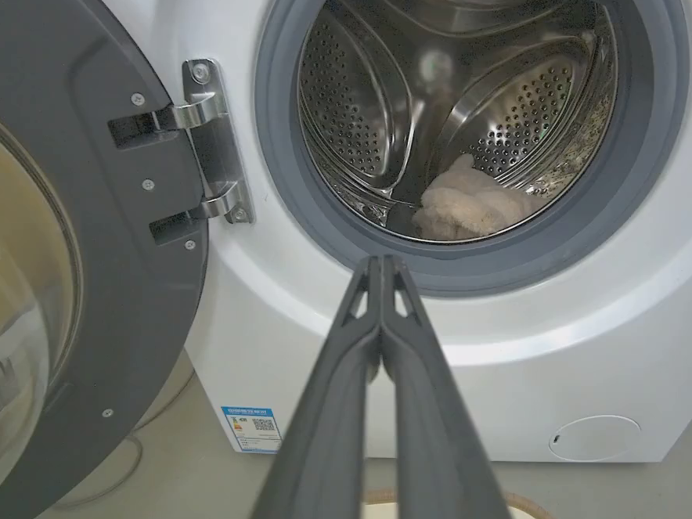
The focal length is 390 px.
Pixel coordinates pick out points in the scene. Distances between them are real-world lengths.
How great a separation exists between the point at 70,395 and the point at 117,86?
0.756 ft

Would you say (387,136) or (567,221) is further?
(387,136)

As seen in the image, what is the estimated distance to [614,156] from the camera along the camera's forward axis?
32.3 cm

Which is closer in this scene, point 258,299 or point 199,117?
point 199,117

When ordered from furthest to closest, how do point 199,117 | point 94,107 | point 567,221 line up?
1. point 567,221
2. point 199,117
3. point 94,107

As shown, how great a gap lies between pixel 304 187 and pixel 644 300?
345 millimetres

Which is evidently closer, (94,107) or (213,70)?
(94,107)

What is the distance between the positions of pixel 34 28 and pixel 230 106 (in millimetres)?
129

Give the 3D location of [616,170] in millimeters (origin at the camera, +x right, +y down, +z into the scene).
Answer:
(240, -79, 313)

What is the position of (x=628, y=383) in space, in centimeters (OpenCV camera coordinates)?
(31.8, 14.2, 40.3)

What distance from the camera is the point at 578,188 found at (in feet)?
1.20

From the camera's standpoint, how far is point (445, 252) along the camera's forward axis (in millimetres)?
442

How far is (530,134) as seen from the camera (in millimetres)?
650

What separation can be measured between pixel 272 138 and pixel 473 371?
12.59 inches

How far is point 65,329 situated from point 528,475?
577mm

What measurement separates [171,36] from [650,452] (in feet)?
2.34

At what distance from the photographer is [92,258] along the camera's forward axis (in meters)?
0.28

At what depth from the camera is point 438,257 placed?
0.43 meters

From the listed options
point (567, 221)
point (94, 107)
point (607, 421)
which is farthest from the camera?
point (607, 421)

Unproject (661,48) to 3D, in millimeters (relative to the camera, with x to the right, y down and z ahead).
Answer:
(222, -150, 238)

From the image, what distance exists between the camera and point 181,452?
640mm

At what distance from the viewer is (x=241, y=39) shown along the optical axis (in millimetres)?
291

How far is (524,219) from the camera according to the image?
42.3cm
